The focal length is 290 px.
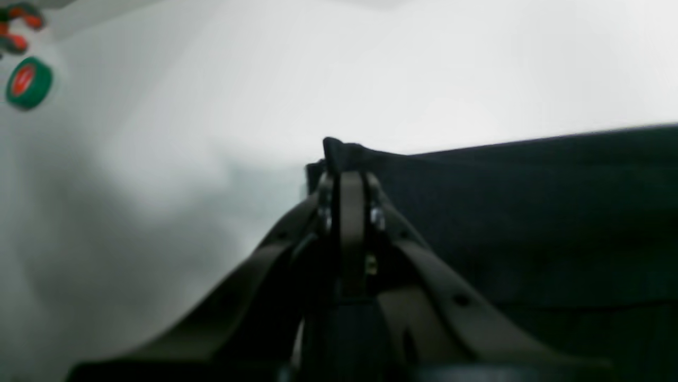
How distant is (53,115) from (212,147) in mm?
178

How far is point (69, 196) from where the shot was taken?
0.811ft

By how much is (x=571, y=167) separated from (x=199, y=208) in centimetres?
27.8

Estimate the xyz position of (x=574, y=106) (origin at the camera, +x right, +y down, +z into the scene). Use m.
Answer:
(0.170, -0.064, 0.211)

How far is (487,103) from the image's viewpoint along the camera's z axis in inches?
8.65

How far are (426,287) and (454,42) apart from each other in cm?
23.3

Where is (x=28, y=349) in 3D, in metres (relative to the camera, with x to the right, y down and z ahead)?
(-0.259, 0.127, 0.228)

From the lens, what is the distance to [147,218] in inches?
9.23

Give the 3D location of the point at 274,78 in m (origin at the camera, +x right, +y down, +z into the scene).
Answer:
(-0.060, -0.100, 0.248)

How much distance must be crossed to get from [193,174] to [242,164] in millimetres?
43

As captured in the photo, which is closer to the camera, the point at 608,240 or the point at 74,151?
the point at 608,240

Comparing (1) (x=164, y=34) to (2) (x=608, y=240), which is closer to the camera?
(2) (x=608, y=240)

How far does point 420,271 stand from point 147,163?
258mm

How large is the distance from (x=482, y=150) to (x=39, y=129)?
0.40 metres

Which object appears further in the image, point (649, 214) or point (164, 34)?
point (164, 34)

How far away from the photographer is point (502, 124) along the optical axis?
21.5 centimetres

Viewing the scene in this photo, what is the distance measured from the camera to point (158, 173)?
0.24 metres

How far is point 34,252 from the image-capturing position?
0.795ft

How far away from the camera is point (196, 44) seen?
0.886 feet

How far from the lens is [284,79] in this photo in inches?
9.70

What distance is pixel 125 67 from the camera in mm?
274
